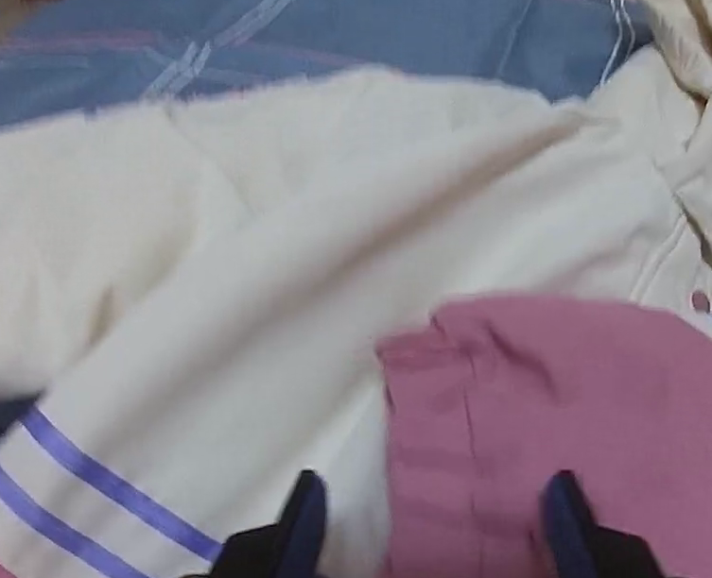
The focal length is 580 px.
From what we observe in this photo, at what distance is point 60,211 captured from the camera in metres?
0.211

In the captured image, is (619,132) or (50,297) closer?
(50,297)

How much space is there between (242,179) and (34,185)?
0.103 meters

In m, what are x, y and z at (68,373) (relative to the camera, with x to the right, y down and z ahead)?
(-0.089, 0.024, 0.162)

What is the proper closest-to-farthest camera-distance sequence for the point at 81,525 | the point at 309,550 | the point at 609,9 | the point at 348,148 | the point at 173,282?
the point at 309,550
the point at 81,525
the point at 173,282
the point at 348,148
the point at 609,9

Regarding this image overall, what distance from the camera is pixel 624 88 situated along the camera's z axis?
0.313m

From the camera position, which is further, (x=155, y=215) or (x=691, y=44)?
(x=691, y=44)

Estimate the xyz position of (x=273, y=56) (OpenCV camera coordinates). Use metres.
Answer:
(-0.064, -0.173, 0.406)

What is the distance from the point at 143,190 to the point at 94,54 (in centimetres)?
29.1

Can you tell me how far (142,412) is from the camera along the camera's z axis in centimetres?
16.0

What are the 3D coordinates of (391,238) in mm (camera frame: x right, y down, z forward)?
(13, -18, 207)

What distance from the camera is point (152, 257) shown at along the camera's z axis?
192mm

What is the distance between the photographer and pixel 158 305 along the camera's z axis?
0.570ft

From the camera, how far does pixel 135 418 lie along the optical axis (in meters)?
0.159

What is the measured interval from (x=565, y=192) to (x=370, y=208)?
4.14 inches

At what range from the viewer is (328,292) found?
19.4cm

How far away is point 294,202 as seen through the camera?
7.80 inches

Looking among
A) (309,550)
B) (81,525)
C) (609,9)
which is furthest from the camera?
(609,9)

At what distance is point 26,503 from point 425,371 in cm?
12.9

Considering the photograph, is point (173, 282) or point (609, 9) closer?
point (173, 282)

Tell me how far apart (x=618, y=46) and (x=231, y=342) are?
1.603 feet

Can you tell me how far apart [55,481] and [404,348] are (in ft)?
0.380

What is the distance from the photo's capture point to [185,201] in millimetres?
205
